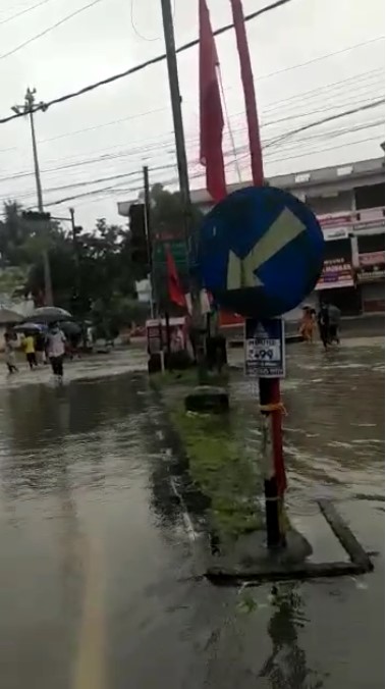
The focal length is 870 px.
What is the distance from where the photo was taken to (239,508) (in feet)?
21.2

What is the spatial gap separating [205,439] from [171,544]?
3948 mm

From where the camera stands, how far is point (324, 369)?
18.1 metres

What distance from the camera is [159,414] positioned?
1256 centimetres

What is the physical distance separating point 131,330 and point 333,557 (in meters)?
45.8

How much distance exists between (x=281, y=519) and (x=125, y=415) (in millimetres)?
7802

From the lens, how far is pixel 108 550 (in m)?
5.66

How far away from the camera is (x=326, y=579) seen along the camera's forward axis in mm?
4680

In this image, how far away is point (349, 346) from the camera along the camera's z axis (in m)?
25.3

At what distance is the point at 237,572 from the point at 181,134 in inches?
475

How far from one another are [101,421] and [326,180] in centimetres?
3448

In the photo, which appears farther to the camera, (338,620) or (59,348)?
(59,348)

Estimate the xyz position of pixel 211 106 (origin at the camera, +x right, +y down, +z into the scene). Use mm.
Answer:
(173, -2244, 8242)

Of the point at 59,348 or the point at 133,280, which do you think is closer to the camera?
the point at 59,348

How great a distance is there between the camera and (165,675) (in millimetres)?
3629

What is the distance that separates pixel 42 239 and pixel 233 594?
47.1m

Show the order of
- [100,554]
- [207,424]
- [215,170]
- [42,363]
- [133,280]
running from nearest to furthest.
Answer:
[100,554] < [215,170] < [207,424] < [42,363] < [133,280]

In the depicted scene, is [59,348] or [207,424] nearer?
[207,424]

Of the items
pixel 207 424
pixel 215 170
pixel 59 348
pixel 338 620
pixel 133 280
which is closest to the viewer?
pixel 338 620

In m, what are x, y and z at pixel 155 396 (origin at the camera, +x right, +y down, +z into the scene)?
(-0.65, 0.91, 15.16)

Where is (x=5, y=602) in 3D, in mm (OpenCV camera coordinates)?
(-1010, 1391, 4707)

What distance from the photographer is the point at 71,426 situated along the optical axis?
1210cm

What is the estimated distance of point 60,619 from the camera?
174 inches
